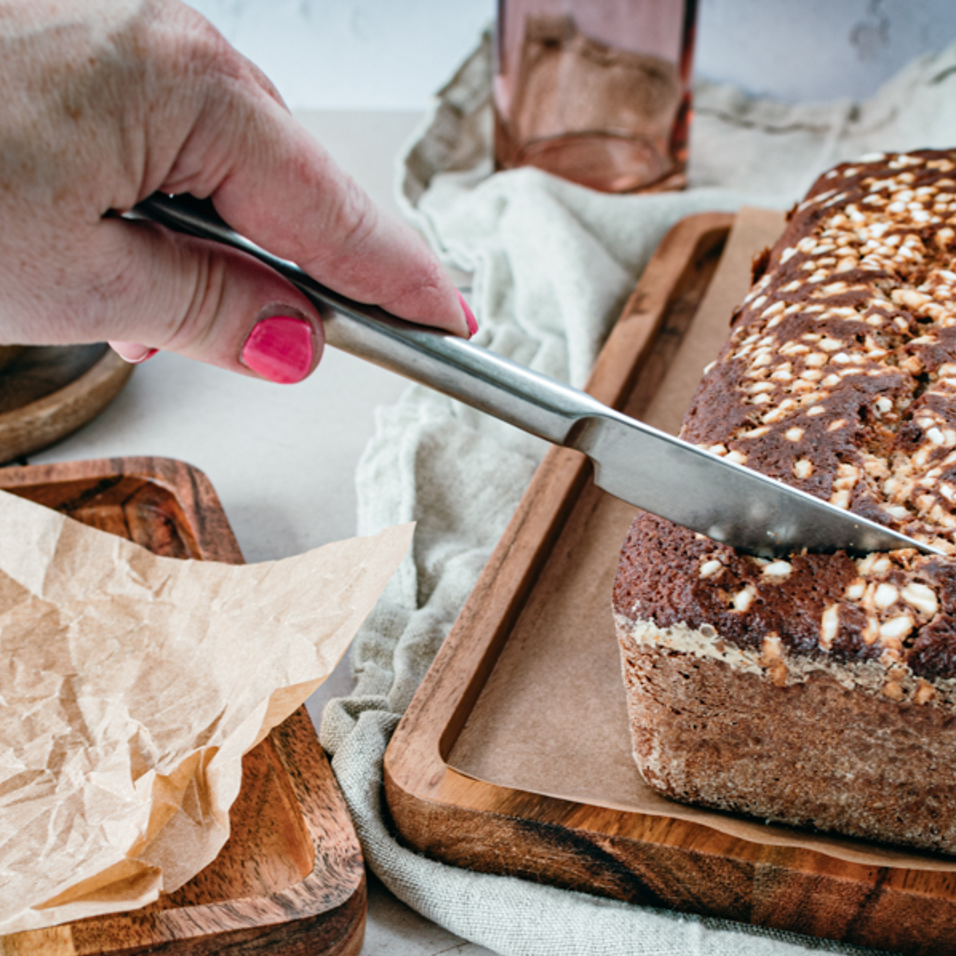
Which one is closer up, the knife handle located at <406, 342> or the point at <418, 579>? the knife handle located at <406, 342>
Roughly how far is the silver knife located at <566, 418> from the point at <232, 226> in the actual scene, in inches? Round it. 3 inches
Depth of the silver knife located at <566, 418> from the viewer, in inches? Round it. 14 inches
What distance is the point at <109, 223> from the camera at, in inches? Round it. 12 inches
Camera-to-point at <232, 226> range, in inches? Round it. 13 inches
What distance separates the point at <768, 705> from the camera, in inches? Round it. 14 inches
what is distance between the knife handle located at <406, 342> and the point at <109, 223>
(Unit: inches) Round it. 3 inches
